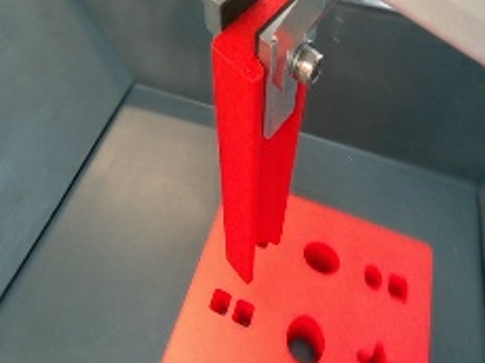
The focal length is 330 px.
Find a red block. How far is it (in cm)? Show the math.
Location: (351, 292)
Edges: (180, 316), (429, 316)
Span in the image = 429 - 180 = 249 px
Real span ≈ 24.0 cm
Distance from the camera = focal length × real span / span in the image = 330 × 24.0 / 249 = 31.8 cm
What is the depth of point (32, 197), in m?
0.432
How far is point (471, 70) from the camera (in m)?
0.375
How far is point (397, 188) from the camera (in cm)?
43.9
